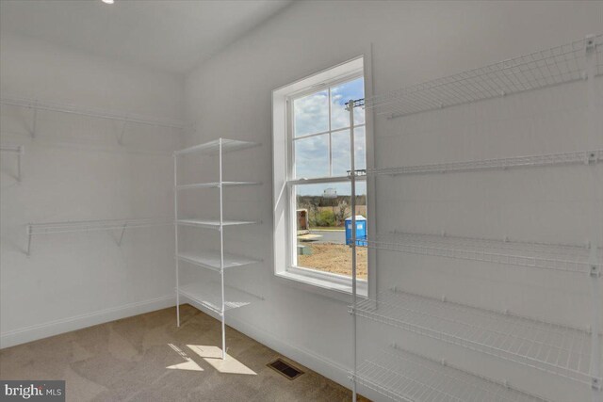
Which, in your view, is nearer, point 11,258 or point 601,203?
point 601,203

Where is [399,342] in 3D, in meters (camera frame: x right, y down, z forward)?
(0.55, 0.78, 1.79)

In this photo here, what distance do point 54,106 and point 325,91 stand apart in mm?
2411

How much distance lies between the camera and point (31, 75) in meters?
2.77

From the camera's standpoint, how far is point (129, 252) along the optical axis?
334cm

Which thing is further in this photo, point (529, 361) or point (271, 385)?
point (271, 385)

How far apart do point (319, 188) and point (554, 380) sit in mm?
1624

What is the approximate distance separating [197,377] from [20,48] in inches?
119

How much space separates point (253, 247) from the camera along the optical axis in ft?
8.96

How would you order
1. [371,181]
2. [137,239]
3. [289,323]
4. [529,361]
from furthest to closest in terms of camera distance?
[137,239] > [289,323] > [371,181] > [529,361]

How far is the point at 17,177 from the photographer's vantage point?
271 centimetres

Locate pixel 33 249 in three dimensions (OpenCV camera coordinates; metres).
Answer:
(-2.33, 0.43, 2.80)

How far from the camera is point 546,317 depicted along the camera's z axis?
1.33 meters

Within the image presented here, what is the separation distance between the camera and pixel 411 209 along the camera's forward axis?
1.74 metres

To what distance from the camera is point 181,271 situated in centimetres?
370

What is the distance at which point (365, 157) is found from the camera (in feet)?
6.64

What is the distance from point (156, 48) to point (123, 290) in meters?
2.39

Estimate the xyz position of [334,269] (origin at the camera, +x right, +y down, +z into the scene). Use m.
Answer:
(0.23, 0.49, 2.31)

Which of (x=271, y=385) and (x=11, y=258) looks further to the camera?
(x=11, y=258)

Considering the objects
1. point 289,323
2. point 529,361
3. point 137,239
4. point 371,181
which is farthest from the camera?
point 137,239

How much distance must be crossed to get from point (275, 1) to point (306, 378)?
2.63m

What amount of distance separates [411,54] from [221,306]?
2.16m

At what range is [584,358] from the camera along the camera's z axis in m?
1.24
